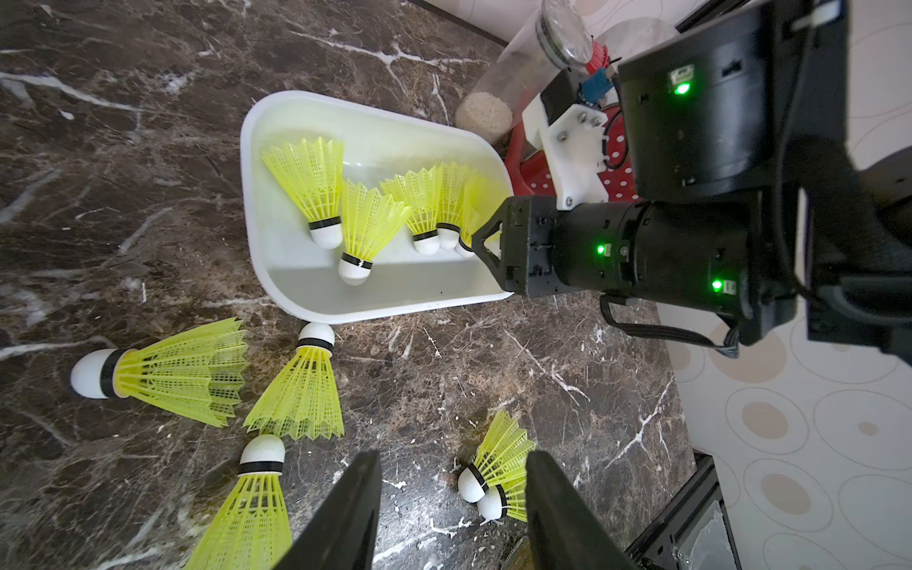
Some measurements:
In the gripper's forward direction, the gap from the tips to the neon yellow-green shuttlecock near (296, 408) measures 8.5 cm.
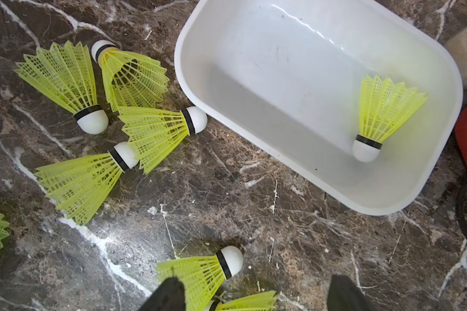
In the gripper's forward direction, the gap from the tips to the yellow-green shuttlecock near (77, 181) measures 11.7 cm.
